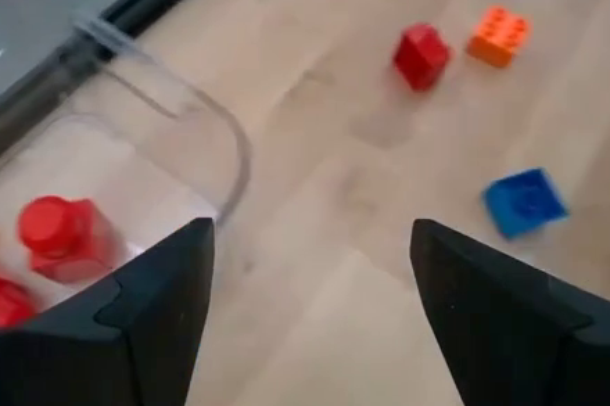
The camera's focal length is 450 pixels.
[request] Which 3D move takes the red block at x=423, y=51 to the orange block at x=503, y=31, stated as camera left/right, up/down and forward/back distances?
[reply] right: 6.5 centimeters / up: 2.1 centimeters / forward: 2.5 centimeters
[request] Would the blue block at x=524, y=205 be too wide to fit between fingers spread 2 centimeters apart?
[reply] yes
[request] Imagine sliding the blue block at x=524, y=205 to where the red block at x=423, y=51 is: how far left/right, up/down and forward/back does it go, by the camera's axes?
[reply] left: 5.0 centimeters / up: 9.6 centimeters / forward: 2.7 centimeters
